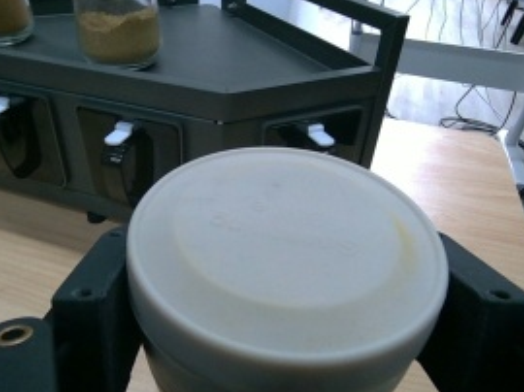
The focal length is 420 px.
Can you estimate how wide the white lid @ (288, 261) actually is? 57mm
